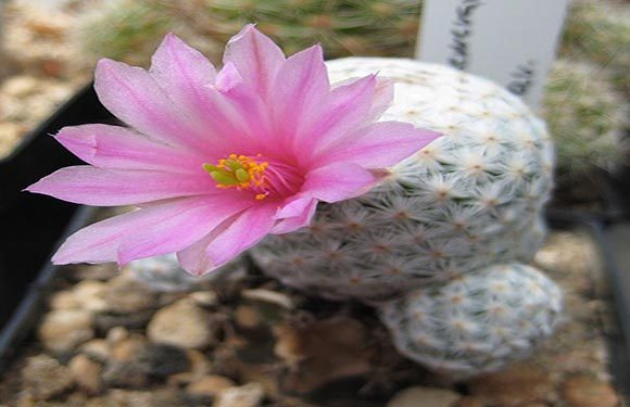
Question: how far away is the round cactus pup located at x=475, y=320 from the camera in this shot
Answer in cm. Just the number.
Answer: 14

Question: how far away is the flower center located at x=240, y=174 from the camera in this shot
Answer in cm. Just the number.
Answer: 12

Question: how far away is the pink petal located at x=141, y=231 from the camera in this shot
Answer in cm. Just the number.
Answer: 12

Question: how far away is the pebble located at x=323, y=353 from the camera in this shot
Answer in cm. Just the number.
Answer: 16

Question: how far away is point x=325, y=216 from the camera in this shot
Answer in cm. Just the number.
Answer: 13

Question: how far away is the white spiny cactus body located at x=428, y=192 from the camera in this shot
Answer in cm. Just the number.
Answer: 13

